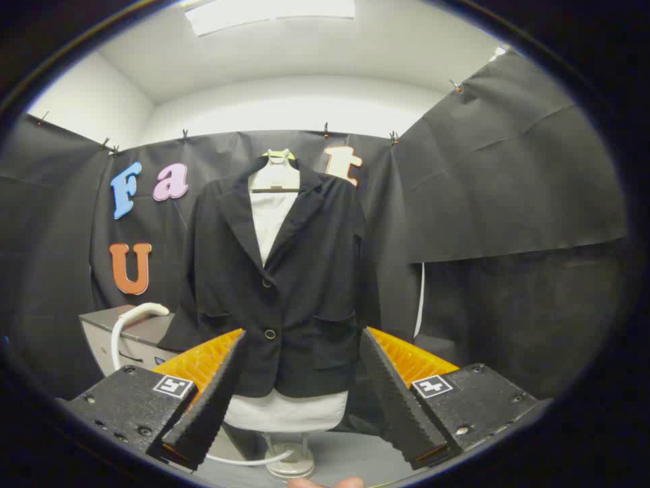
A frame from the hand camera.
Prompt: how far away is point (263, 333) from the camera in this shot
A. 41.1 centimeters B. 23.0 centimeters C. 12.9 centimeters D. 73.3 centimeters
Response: A

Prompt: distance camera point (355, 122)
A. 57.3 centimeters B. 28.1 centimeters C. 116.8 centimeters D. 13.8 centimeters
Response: C

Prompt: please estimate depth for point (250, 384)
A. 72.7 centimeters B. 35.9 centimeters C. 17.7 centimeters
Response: B

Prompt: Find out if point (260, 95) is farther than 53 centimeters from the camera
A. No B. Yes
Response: B

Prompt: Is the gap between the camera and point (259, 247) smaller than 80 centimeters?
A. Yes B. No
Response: A

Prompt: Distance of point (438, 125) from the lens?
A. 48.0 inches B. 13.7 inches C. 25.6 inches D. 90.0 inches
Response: C

